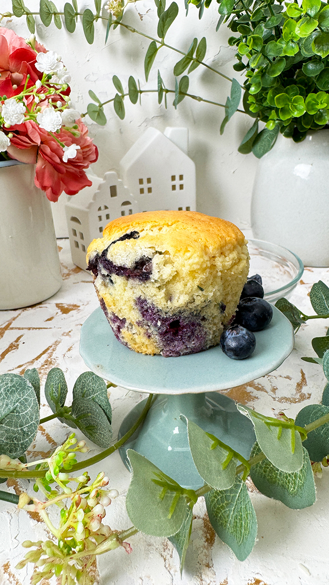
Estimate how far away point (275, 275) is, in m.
0.47
